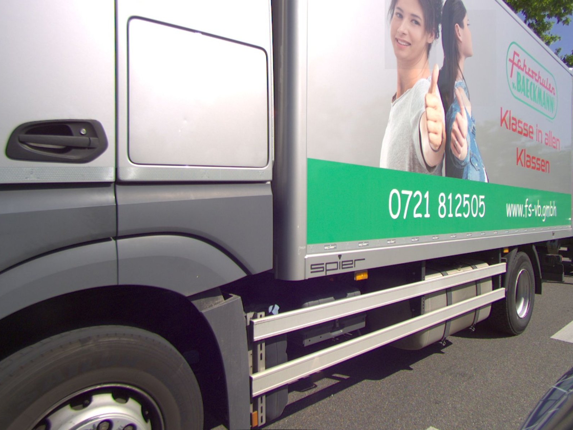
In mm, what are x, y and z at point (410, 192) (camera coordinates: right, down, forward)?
(951, -165, 2751)

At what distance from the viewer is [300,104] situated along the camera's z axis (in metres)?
2.00

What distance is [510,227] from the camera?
412cm

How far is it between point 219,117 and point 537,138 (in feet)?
16.1

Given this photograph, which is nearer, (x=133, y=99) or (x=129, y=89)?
(x=133, y=99)

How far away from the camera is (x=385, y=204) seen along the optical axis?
254 centimetres

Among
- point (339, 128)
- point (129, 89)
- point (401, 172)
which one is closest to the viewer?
point (129, 89)

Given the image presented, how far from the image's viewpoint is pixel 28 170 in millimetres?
1250

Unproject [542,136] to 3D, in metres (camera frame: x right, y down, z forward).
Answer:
(3.34, -0.98, 4.71)

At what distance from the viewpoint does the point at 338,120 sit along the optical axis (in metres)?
2.25

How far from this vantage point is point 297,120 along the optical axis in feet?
5.97

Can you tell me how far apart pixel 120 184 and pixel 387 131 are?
5.92 ft

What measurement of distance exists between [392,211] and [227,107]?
1541 mm

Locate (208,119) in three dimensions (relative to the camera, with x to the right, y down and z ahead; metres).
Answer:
(-0.32, -0.38, 1.47)

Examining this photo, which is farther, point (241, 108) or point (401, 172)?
point (401, 172)

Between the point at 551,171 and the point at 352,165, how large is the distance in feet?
14.1

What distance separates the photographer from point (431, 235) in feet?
9.41

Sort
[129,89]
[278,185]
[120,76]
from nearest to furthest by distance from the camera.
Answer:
[120,76]
[129,89]
[278,185]

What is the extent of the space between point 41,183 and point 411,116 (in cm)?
244

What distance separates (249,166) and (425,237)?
157 centimetres

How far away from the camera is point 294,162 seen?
2066mm

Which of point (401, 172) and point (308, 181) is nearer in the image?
point (308, 181)

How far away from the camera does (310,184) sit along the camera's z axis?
194 cm
